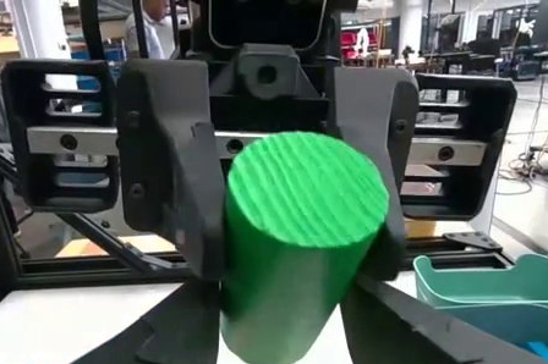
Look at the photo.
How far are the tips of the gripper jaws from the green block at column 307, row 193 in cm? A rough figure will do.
4
